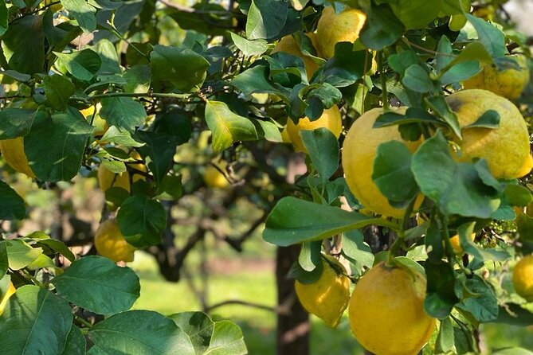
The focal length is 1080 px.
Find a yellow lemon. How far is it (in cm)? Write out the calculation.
Pixel: (365, 158)
Endpoints: (367, 111), (374, 212)
Size in the image = sqrt((374 - 367)^2 + (212 - 111)^2) = 101 px
True size: about 7.9 cm
Distance = focal length * true size / size in the image = 1080 * 7.9 / 101 = 84.5 cm
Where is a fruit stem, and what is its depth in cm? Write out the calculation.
Pixel: (382, 80)
Endpoints: (379, 51), (386, 110)
Size in the image = sqrt((386 - 379)^2 + (110 - 51)^2) = 59 px
True size: about 4.7 cm
Distance = focal length * true size / size in the image = 1080 * 4.7 / 59 = 86.0 cm
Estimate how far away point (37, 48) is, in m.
1.124
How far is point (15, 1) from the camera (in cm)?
112.0
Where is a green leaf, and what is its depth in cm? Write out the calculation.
Pixel: (311, 221)
Endpoints: (266, 223), (392, 223)
Size in the image = 392 - 266 = 126 px
True size: about 9.6 cm
Distance = focal length * true size / size in the image = 1080 * 9.6 / 126 = 82.3 cm
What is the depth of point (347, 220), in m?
0.824
